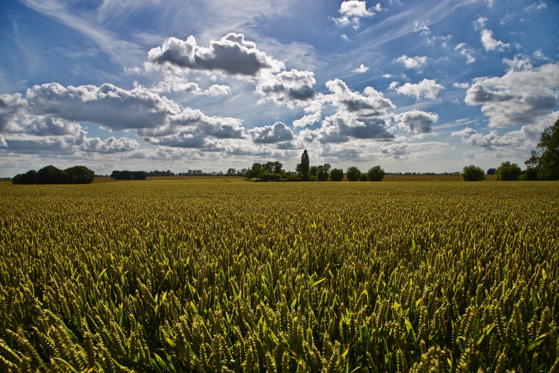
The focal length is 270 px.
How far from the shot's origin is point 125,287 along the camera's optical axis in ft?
7.41

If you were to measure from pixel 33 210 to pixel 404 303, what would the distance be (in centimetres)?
892

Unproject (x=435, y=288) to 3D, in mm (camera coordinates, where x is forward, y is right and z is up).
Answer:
(1660, 959, -629)

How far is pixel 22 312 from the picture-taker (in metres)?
1.68

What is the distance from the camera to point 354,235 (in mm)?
3709

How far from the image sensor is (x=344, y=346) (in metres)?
1.38

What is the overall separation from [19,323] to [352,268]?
218 centimetres

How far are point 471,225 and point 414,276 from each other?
326cm

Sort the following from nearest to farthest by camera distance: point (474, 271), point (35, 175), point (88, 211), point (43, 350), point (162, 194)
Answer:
1. point (43, 350)
2. point (474, 271)
3. point (88, 211)
4. point (162, 194)
5. point (35, 175)

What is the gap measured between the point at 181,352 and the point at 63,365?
0.45 meters

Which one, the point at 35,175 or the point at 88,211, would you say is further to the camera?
the point at 35,175

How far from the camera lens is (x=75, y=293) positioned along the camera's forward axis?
6.21 ft

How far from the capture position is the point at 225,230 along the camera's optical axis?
4.43 metres

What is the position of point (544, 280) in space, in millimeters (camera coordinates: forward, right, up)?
(1754, 1718, -611)

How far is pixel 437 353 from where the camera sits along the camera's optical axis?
1276 mm

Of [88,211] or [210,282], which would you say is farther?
[88,211]

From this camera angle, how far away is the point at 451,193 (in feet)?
48.4

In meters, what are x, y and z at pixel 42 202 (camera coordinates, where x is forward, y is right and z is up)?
(9.46, -8.29, -0.57)

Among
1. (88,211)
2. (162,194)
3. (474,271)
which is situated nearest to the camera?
(474,271)

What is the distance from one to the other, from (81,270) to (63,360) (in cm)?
161

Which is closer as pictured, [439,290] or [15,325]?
[15,325]

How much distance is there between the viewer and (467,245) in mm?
3213

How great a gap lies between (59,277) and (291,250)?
1.95 meters
